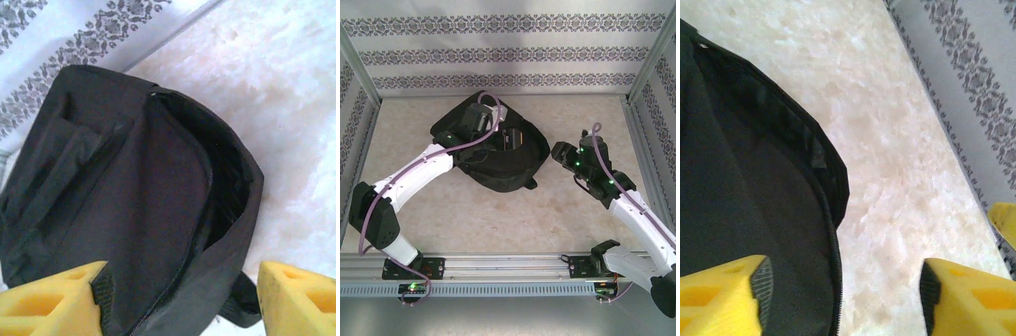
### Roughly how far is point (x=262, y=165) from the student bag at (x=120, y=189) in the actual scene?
~164 mm.

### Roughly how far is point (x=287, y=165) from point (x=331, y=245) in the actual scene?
~93 mm.

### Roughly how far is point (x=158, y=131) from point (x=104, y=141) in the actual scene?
~72 mm.

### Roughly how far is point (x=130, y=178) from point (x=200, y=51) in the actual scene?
~265 mm.

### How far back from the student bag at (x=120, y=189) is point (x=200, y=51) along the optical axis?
~145 mm.

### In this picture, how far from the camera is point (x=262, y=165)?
~316 mm.

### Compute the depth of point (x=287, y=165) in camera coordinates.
~297 mm.

